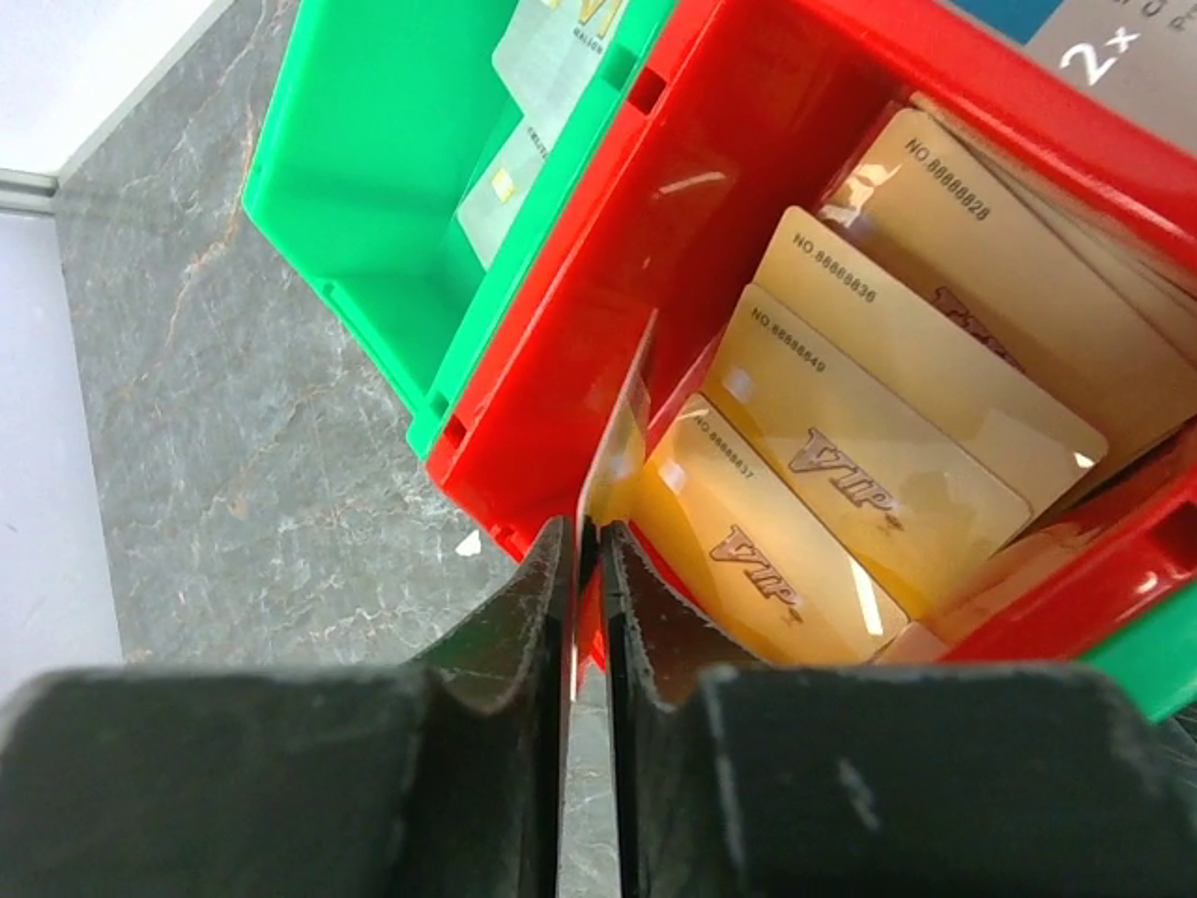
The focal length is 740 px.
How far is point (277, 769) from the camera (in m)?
0.031
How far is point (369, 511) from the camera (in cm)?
35.3
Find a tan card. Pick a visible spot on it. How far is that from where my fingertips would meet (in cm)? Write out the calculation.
Where the fingertips would meet: pixel (584, 538), depth ≈ 14.9 cm
Tan card: pixel (945, 373), depth ≈ 15.7 cm
Forward = object depth - fingertip depth = 15.7 - 14.9 = 0.8 cm
Right of the fingertips ≈ 7.8 cm
Down from the fingertips ≈ -3.5 cm
Straight-line distance = √(forward² + right² + down²) = √(0.8² + 7.8² + (-3.5)²) = 8.6 cm
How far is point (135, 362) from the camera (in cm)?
52.0
